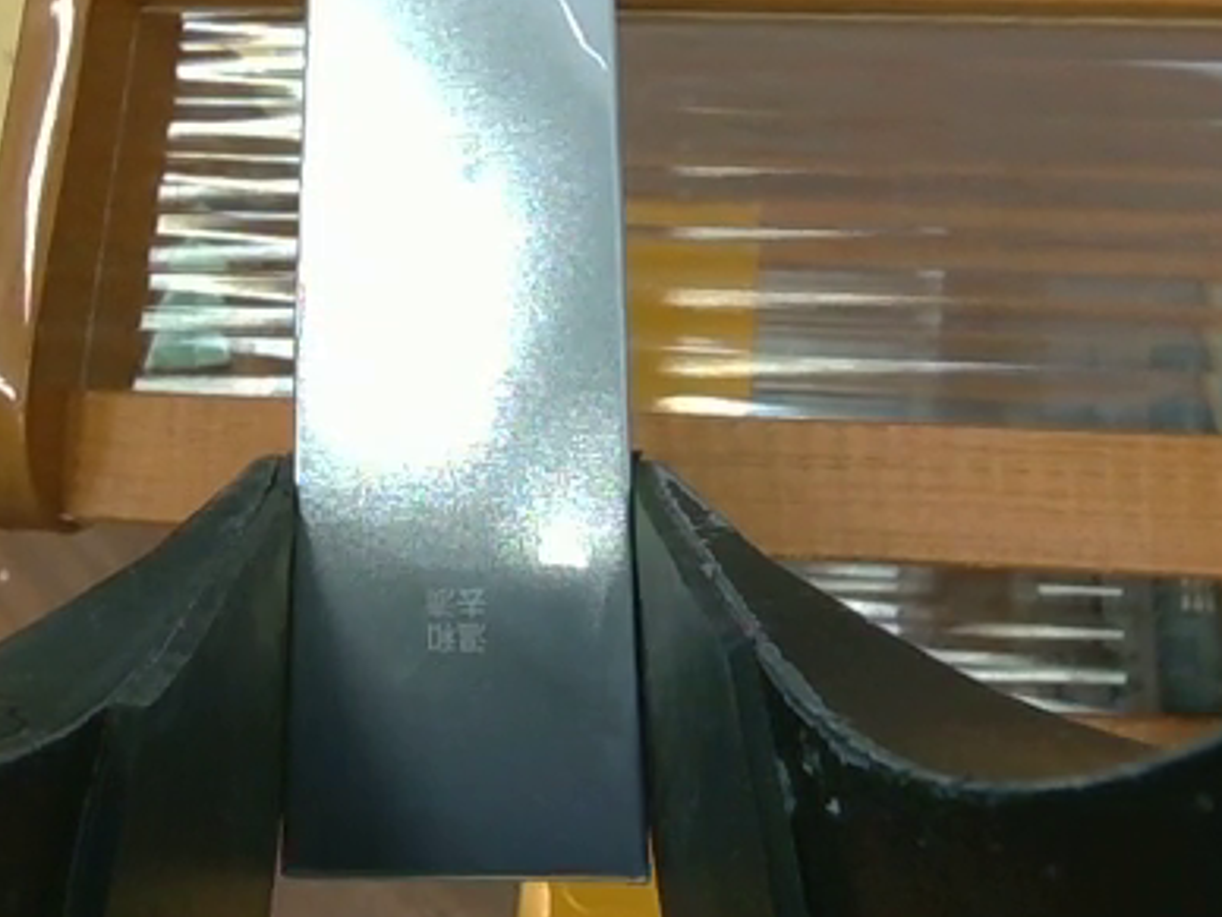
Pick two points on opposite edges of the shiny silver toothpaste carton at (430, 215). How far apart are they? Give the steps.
Actual size ≈ 3.7 cm
Edges: (300, 215), (622, 215)
Size in the image = 622 - 300 = 322 px
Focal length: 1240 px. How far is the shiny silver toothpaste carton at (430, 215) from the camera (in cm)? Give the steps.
Depth = focal length · actual size / size in the image = 1240 · 3.7 / 322 = 14.2 cm
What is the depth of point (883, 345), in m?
0.18
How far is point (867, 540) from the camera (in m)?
0.17
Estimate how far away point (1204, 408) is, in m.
0.18
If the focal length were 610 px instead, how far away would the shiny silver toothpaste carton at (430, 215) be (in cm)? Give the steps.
Depth = focal length · actual size / size in the image = 610 · 3.7 / 322 = 7.0 cm
